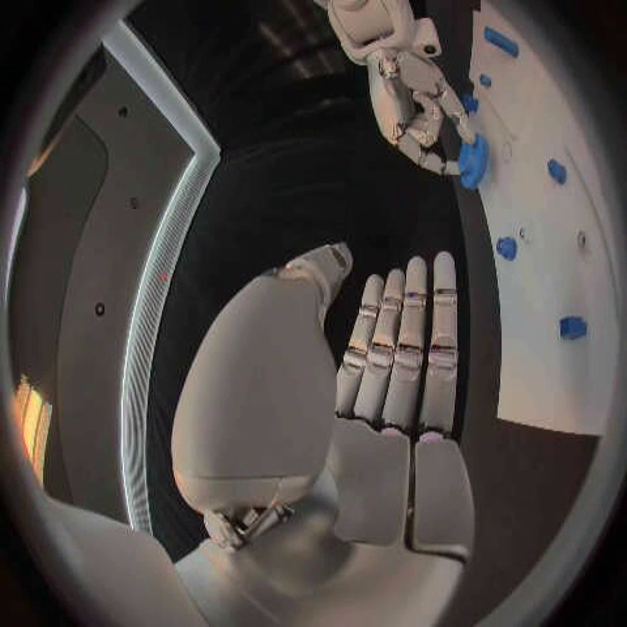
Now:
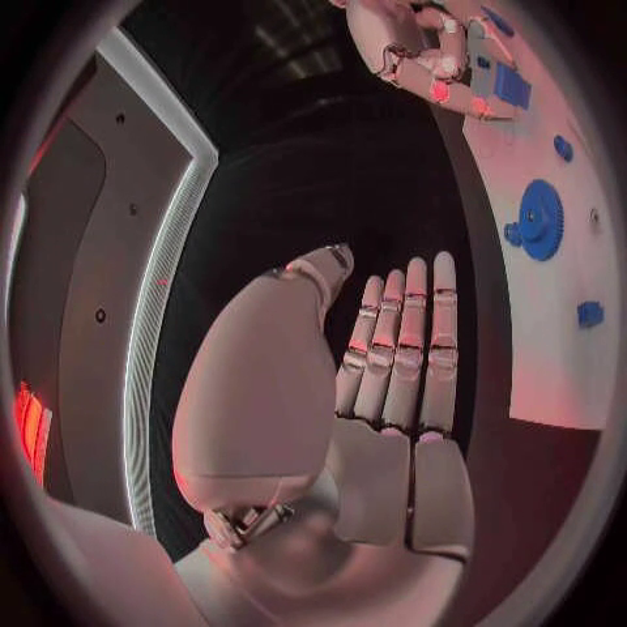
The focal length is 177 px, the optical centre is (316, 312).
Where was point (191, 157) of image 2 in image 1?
[193, 153]
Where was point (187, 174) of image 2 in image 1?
[188, 169]
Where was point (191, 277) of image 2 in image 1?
[191, 273]
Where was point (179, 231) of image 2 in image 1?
[180, 227]
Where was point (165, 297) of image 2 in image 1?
[164, 292]
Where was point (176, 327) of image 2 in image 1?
[176, 323]
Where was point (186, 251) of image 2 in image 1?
[186, 247]
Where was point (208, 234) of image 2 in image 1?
[209, 231]
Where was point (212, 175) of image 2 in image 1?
[213, 172]
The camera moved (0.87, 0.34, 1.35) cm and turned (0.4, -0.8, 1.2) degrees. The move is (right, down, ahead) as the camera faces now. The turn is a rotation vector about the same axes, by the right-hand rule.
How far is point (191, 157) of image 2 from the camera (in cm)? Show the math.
Match in image 1: (193, 153)
Lens distortion: too large to triangulate
Depth by eye: about 102.4 cm
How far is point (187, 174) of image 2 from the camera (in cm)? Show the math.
Match in image 1: (188, 169)
Lens distortion: too large to triangulate
Depth by eye: about 101.3 cm
